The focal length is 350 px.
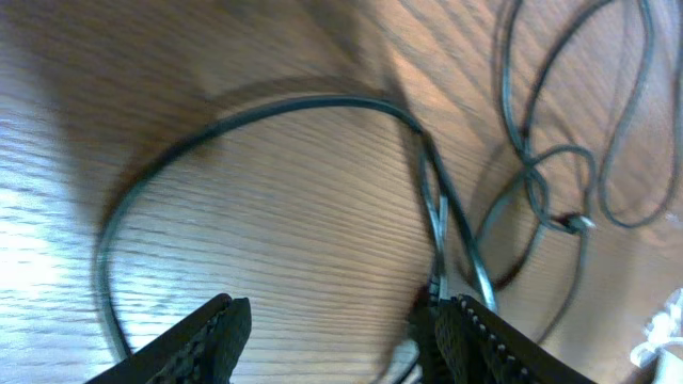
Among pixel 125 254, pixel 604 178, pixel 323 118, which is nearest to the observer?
pixel 125 254

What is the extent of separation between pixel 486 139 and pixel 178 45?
16.5 cm

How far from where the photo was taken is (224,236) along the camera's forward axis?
0.14m

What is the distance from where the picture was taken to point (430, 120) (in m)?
0.17

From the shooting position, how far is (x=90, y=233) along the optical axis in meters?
0.11

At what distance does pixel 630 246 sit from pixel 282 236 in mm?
438

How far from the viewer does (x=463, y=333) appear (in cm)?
8.7

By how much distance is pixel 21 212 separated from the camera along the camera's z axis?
0.335ft

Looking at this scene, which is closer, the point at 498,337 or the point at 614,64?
the point at 498,337

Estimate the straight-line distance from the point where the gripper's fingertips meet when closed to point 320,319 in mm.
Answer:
89

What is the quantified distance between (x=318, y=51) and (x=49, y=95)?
0.09 meters

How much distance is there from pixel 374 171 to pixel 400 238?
0.05 m

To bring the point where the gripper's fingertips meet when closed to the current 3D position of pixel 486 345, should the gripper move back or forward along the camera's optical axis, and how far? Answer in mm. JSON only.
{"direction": "back", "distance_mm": 21}

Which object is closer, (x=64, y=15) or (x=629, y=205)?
(x=64, y=15)

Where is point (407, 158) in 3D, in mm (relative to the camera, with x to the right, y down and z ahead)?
(32, -17, 175)

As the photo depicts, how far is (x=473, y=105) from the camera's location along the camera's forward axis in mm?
188

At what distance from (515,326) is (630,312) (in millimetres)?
315

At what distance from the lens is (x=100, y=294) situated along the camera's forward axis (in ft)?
0.39

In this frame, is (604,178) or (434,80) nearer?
(434,80)

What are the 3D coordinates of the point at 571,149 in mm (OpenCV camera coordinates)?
(171, -32, 258)

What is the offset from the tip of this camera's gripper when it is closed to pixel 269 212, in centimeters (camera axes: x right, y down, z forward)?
(-3.0, -2.5, 4.9)

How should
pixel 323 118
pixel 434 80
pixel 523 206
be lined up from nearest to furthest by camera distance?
1. pixel 323 118
2. pixel 434 80
3. pixel 523 206

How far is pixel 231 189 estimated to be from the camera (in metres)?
0.13

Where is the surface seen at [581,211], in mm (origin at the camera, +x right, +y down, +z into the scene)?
(207, 17, 299)

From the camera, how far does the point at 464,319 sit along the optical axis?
0.09m

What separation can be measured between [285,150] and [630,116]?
313mm

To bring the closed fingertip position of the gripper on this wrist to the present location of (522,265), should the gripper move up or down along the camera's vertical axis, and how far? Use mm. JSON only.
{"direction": "down", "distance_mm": 24}
